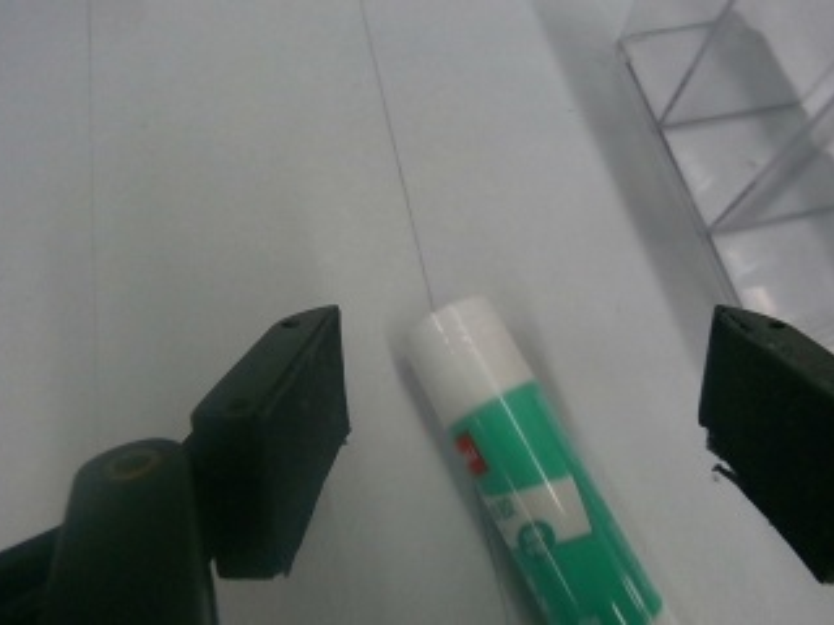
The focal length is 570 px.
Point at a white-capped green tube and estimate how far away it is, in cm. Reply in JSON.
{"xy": [590, 587], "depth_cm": 11.7}
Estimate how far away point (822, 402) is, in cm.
7.2
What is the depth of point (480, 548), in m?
0.141
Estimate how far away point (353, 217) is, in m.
0.171
